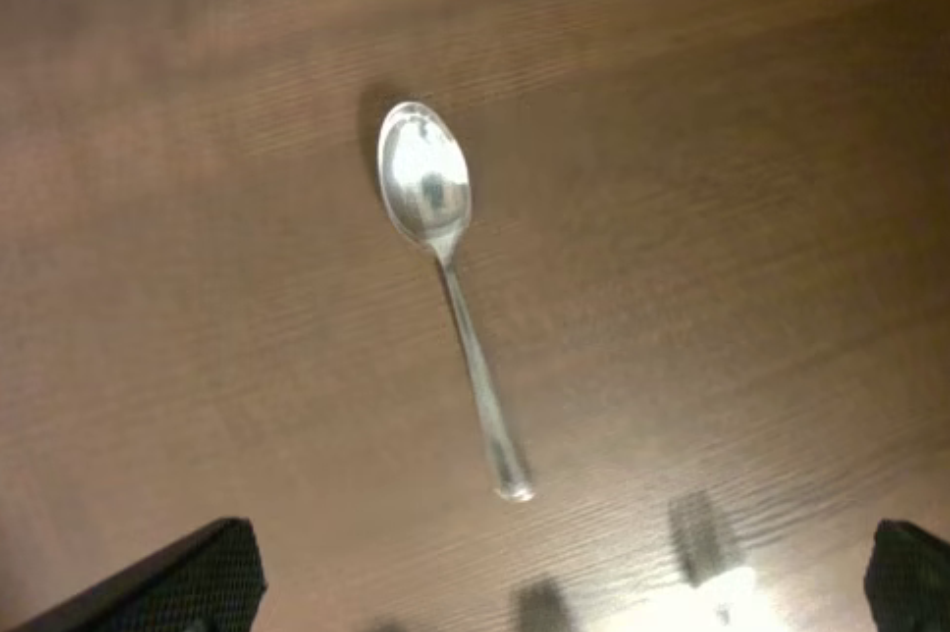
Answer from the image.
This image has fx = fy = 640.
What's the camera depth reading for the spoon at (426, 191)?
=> ~0.293 m
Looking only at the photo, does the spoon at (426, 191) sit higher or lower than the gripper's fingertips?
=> higher
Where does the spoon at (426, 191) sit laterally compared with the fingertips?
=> 0.062 m to the left
